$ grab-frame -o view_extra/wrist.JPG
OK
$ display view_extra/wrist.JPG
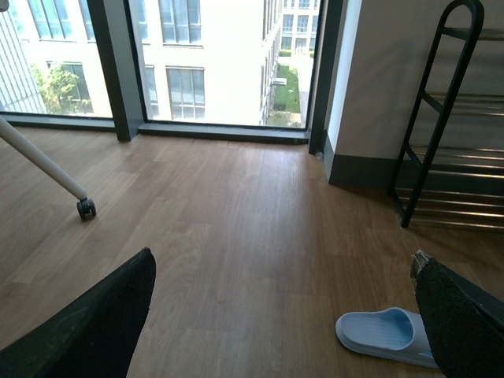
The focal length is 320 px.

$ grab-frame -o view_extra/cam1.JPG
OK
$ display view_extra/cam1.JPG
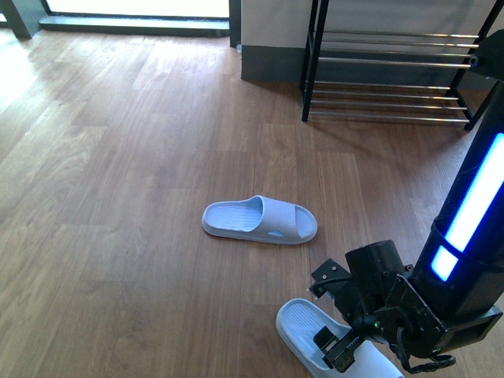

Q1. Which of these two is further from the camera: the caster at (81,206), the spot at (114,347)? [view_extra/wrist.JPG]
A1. The caster at (81,206).

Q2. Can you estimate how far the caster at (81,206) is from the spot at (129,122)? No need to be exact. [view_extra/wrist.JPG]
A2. About 661 mm.

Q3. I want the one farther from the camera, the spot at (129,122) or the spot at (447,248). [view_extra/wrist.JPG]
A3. The spot at (129,122).

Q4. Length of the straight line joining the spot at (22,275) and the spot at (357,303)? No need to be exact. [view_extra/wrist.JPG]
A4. About 765 mm.

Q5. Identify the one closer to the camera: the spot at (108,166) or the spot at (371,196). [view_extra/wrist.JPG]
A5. The spot at (371,196).

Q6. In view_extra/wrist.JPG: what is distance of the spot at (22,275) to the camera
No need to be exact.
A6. About 726 mm.

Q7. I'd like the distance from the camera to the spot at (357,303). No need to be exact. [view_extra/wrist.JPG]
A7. About 671 mm.

